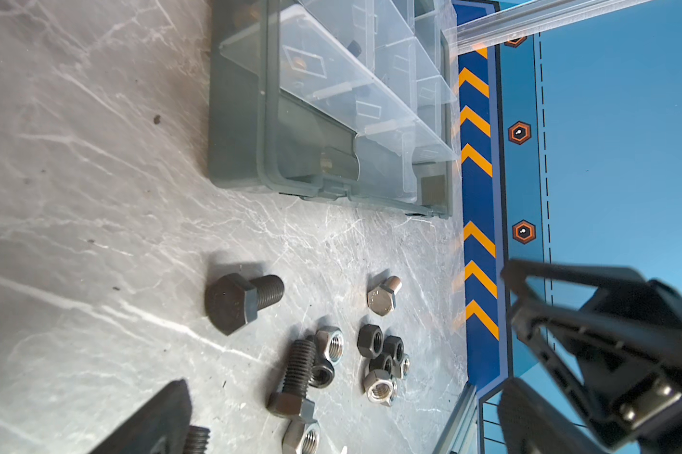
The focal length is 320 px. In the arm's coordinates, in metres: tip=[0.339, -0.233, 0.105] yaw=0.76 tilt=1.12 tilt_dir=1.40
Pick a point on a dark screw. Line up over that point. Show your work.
Dark screw: at (234, 298)
Going straight down, the gripper lands at: (162, 351)
Error right in the picture ≈ 0.019 m
Error up in the picture ≈ 0.020 m
Picture right, in the arm's axes = (cos(yaw), sin(yaw)) = (cos(0.76), sin(0.76)) = (0.725, 0.689)
Picture up, in the arm's axes = (-sin(yaw), cos(yaw)) = (-0.689, 0.725)
Move = error right × picture right + error up × picture up = 0.019 × (0.725, 0.689) + 0.020 × (-0.689, 0.725) = (0.000, 0.028) m
Target = tip + move = (0.339, -0.233) + (0.000, 0.028) = (0.339, -0.205) m
Length of the move = √(0.000² + 0.028²) = 0.028 m
Lined up before the move (within 0.02 m)? 0.028 ≥ 0.02, so no
